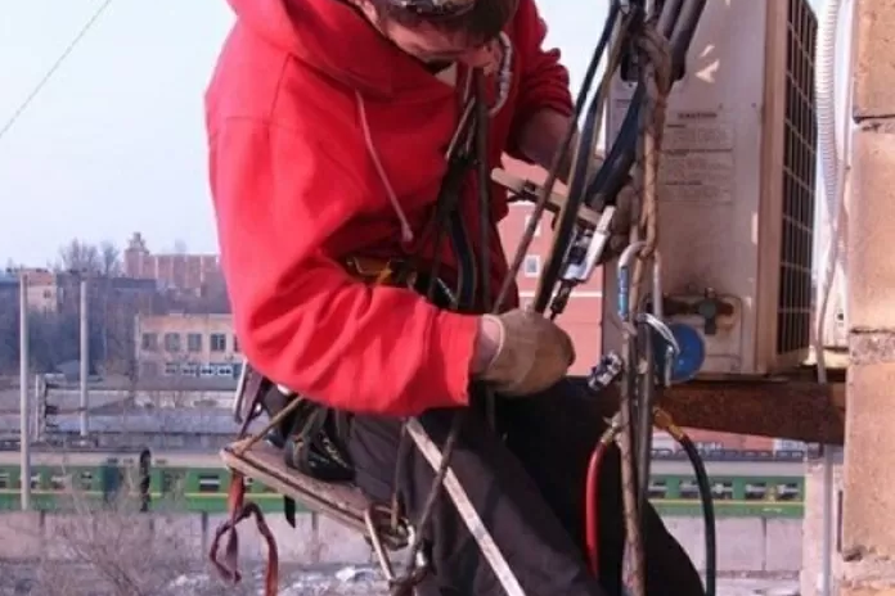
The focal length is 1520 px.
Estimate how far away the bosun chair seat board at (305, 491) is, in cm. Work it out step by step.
Opposite edges: (226, 446), (389, 526)
True size ≈ 23.2 cm
Size in the image = √((389 − 226)² + (526 − 446)²) = 182 px
Depth = focal length × true size ÷ size in the image = 1520 × 23.2 ÷ 182 = 193.8 cm
